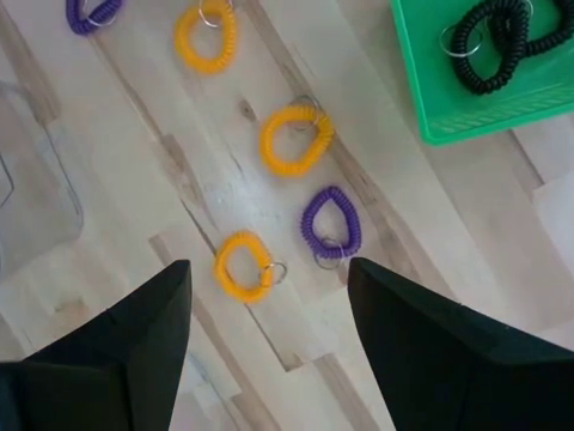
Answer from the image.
Query: Rotating the image by a full turn, which half holds the green basket near (568, 79), left or right?
Result: right
Query: If the photo were cut along a vertical line running between the black coiled spring keychain near (507, 18) and the orange coiled spring keychain near (188, 19), which piece would hold the orange coiled spring keychain near (188, 19), the left or right one?
Result: left
Query: To move the orange coiled spring keychain near (188, 19) away from the middle of the image, do I slide it right or left?
Result: left
Query: Would you disagree or agree with calling it a mistake to say the black coiled spring keychain near (507, 18) is left of the gripper from the camera's view?
Result: agree
